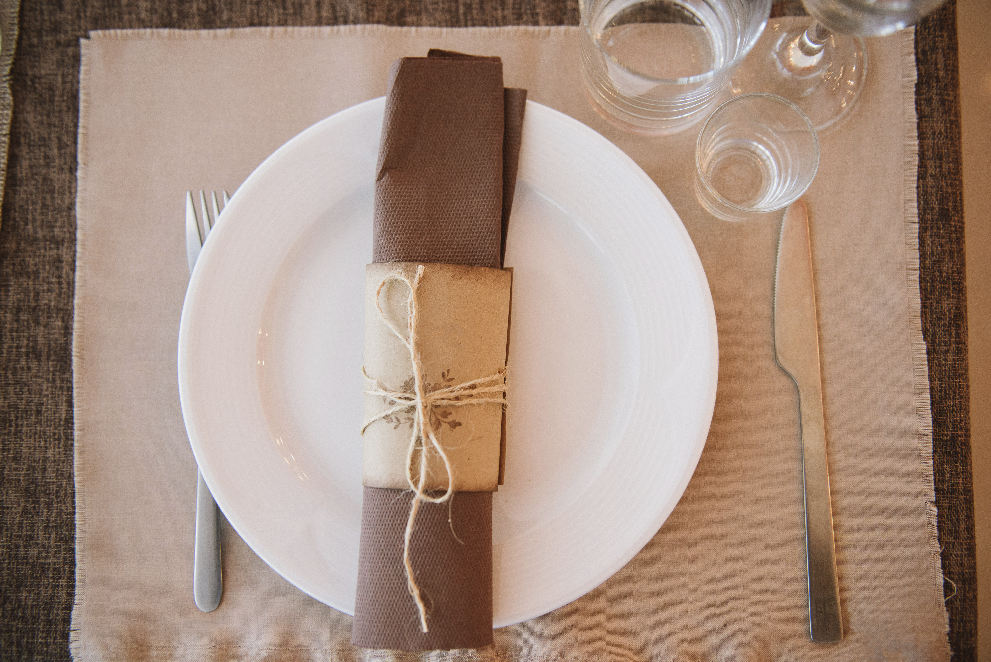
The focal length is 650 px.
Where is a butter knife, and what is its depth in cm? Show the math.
Pixel: (813, 417)
Edge pixels: (789, 206), (828, 640)
Span in pixels = √((828 − 789)² + (640 − 206)²) = 436 px
Actual span ≈ 23.2 cm
Distance = focal length × actual span ÷ span in pixels = 650 × 23.2 ÷ 436 = 34.6 cm
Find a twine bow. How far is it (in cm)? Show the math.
Pixel: (421, 416)
Edge pixels: (421, 265), (427, 630)
Span in pixels = √((427 − 421)² + (630 − 265)²) = 365 px
Actual span ≈ 16.6 cm
Distance = focal length × actual span ÷ span in pixels = 650 × 16.6 ÷ 365 = 29.6 cm
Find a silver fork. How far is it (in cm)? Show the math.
Pixel: (203, 495)
Edge pixels: (200, 191), (206, 611)
Span in pixels = √((206 − 200)² + (611 − 191)²) = 420 px
Actual span ≈ 22.4 cm
Distance = focal length × actual span ÷ span in pixels = 650 × 22.4 ÷ 420 = 34.7 cm
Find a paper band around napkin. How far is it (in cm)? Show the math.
Pixel: (446, 374)
Edge pixels: (430, 489), (438, 265)
Span in pixels = √((438 − 430)² + (489 − 265)²) = 224 px
Actual span ≈ 10.4 cm
Distance = focal length × actual span ÷ span in pixels = 650 × 10.4 ÷ 224 = 30.2 cm
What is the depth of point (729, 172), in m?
0.363
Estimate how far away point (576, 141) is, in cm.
32.7
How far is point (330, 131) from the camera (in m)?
0.331
